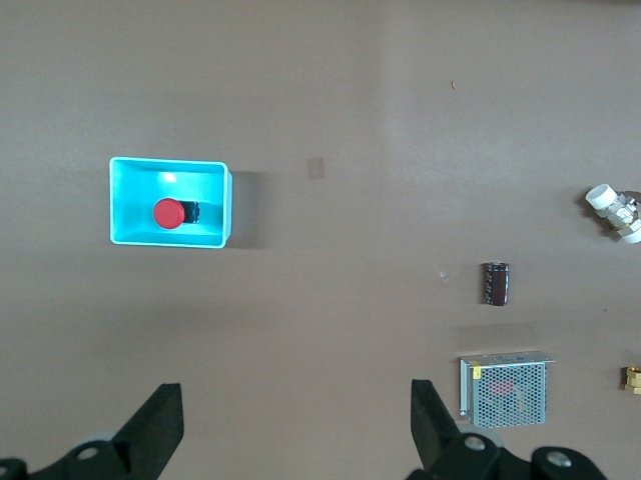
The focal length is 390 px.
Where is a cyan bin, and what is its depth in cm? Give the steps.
Pixel: (225, 201)
Edges: (110, 200), (231, 206)
Apparent size = sqrt((231 - 110)**2 + (206 - 200)**2) = 121 px
Real size ~ 14.9 cm
Distance = focal length * real size / apparent size = 390 * 14.9 / 121 = 48.0 cm
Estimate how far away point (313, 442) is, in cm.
60.3
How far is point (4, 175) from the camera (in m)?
0.538
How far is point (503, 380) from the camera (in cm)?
56.9
